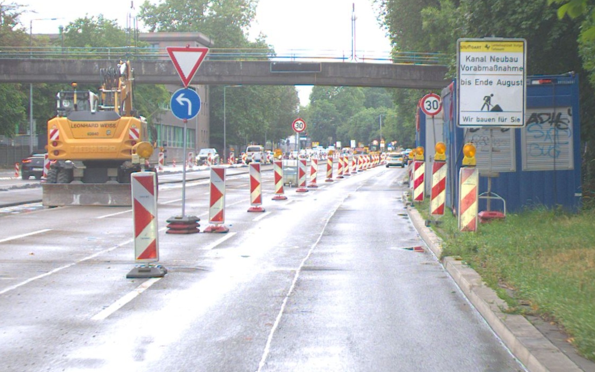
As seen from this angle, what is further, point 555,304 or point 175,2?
point 175,2

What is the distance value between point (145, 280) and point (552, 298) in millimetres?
6742

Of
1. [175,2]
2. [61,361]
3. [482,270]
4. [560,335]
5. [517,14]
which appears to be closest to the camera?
[61,361]

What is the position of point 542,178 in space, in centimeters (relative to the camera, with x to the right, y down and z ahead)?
(479, -15, 3570)

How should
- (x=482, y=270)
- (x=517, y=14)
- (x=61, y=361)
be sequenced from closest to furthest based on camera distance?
(x=61, y=361) → (x=482, y=270) → (x=517, y=14)

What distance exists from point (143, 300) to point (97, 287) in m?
1.90

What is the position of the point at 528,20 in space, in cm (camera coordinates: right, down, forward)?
(521, -369, 4116)

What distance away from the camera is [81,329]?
15.7 m

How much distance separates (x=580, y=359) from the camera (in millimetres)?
12654

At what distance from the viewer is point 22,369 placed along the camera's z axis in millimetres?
13114

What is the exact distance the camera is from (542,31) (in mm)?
40913

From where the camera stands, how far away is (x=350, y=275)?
23148mm

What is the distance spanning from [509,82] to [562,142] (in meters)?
2.95

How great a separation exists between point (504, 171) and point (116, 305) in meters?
18.4

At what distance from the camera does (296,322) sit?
1659cm

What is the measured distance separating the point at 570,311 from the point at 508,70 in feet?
60.4

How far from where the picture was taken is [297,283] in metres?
21.9

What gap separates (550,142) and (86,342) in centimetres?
2195

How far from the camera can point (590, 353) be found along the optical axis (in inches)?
513

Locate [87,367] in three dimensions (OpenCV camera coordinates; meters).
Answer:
(-1.49, 1.28, 13.05)

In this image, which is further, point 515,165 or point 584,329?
point 515,165

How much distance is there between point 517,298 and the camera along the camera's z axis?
17.4 m

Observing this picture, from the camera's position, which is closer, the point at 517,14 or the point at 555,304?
the point at 555,304
